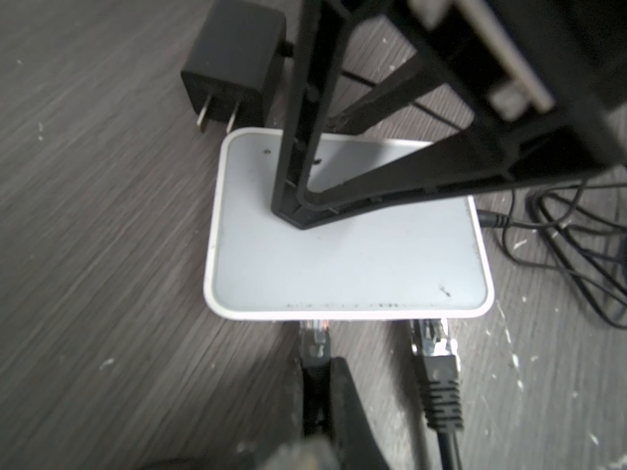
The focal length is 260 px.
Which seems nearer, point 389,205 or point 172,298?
point 389,205

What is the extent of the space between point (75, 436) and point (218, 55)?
141mm

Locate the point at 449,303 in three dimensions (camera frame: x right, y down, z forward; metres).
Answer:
(0.048, 0.022, 0.093)

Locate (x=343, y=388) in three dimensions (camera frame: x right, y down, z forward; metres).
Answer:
(0.009, 0.042, 0.078)

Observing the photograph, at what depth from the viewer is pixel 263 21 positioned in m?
0.122

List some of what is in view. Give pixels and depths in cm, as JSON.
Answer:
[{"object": "table", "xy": [50, 204], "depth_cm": 10.8}, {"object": "power adapter", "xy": [229, 61], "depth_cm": 11.1}, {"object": "plug", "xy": [312, 338], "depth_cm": 9.2}, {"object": "switch", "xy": [348, 261], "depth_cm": 9.4}]

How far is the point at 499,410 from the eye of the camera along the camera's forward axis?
0.108 meters

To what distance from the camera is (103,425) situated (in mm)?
90

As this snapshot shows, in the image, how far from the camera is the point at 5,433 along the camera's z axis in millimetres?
86

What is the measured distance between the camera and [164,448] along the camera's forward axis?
0.090 meters

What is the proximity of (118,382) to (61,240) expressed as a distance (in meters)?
0.057

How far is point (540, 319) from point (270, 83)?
162mm

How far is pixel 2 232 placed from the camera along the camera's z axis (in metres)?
0.103

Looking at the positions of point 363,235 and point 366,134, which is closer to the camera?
point 363,235

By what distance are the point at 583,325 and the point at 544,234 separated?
4.2 cm

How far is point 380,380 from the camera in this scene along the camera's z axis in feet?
0.345

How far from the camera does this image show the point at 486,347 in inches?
4.53
